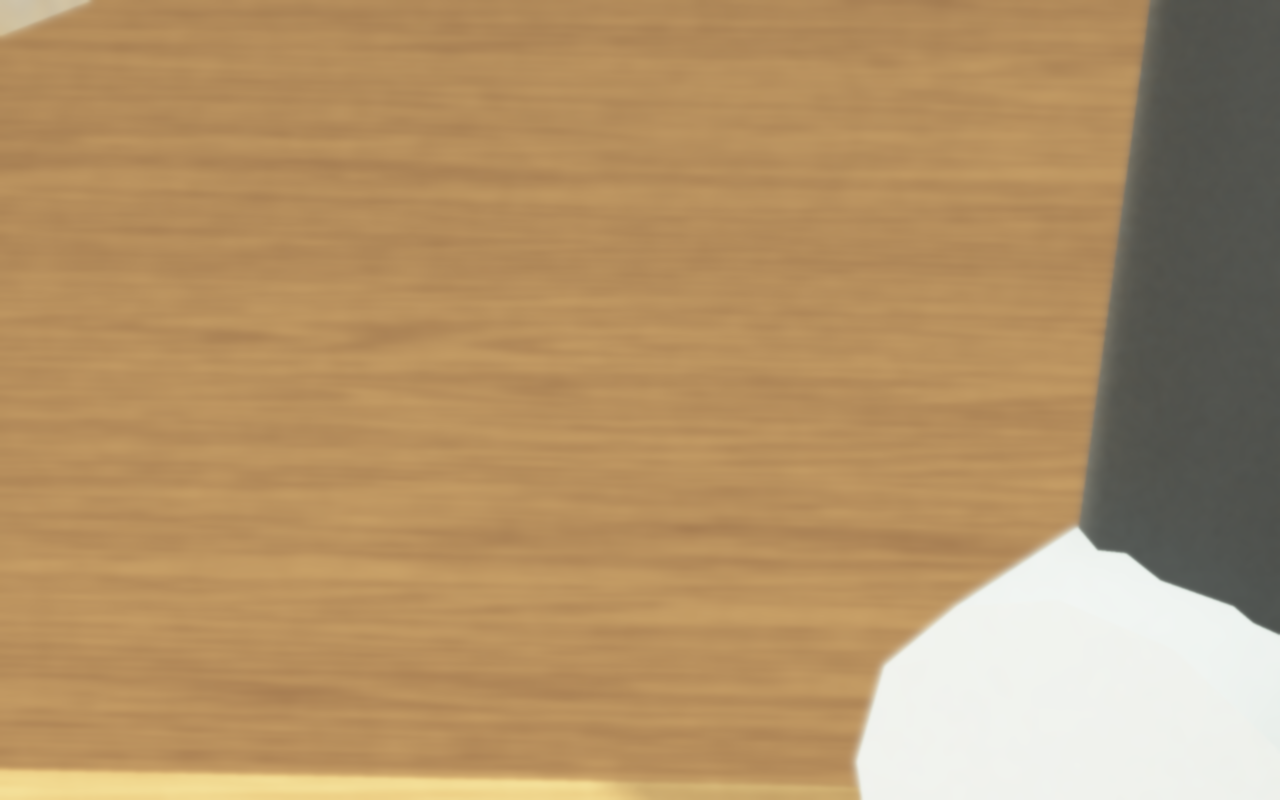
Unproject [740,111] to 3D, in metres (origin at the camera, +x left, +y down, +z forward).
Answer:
(-0.069, -0.198, 2.699)

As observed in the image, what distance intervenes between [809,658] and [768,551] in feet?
0.369

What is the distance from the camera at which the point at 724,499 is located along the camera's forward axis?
222.9cm

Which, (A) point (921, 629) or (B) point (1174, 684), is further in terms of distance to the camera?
(A) point (921, 629)

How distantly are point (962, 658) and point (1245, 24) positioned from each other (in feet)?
0.314

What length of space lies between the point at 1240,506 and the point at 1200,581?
13 millimetres

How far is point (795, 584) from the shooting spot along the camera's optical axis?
2147 millimetres

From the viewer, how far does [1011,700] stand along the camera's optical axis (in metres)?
0.499

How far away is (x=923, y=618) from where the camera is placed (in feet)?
6.943

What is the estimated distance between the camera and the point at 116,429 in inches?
90.54

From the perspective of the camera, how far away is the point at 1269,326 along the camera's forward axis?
0.466m

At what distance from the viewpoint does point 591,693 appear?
2.050 metres

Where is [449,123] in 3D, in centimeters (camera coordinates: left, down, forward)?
(13.0, -18.9, 268.1)

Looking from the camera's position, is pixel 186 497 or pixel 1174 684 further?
pixel 186 497

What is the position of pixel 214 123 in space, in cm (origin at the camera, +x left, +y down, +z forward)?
(29.0, -18.9, 268.0)

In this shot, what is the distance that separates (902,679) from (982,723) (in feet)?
0.043

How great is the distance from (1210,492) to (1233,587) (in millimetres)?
13

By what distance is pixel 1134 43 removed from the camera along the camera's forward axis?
2804mm

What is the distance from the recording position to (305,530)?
219.7 centimetres

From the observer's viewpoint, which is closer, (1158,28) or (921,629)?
(1158,28)

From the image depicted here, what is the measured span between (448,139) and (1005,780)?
2.172 m
